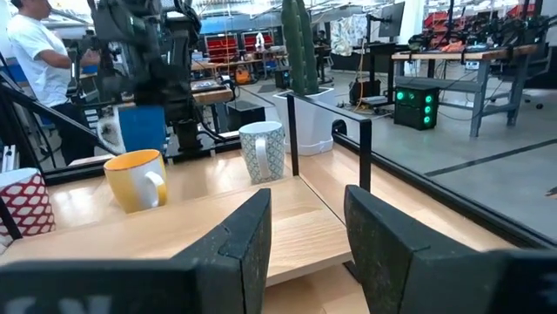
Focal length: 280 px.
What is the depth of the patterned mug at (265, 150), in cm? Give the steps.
Real size ≈ 8.1 cm
Edges: (244, 155), (284, 147)
Size in the image = √((284 - 244)² + (155 - 147)²) = 41 px
Depth = focal length · real size / size in the image = 280 · 8.1 / 41 = 55.3 cm
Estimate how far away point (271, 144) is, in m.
0.541
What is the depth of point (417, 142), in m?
3.639
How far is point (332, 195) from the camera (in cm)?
49.6
